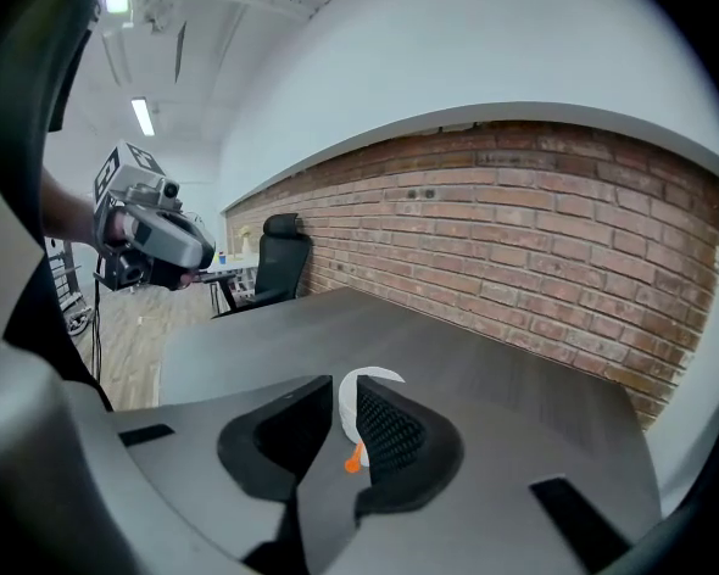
How much further from the camera does point (339, 227) appear to be than point (363, 167), in cm? Something like 18.9cm.
How much further from the camera does point (294, 234) appear to be than point (388, 310), in cm? Something like 43.0cm.
How much further from the camera does point (328, 232) appear to be than point (207, 357), in cm? Something like 66.2cm.
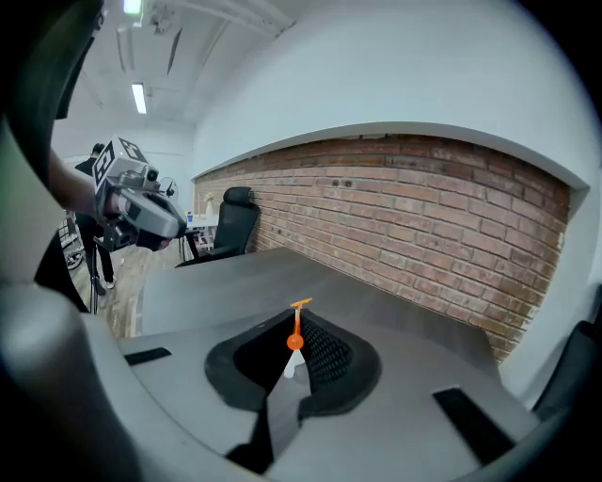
How much further from the camera does point (182, 175) appear to be than point (277, 234), in cm? Something like 201.8cm.
How much further from the camera does point (321, 168) appear to be than point (403, 248), in cm? Something like 22.3cm.
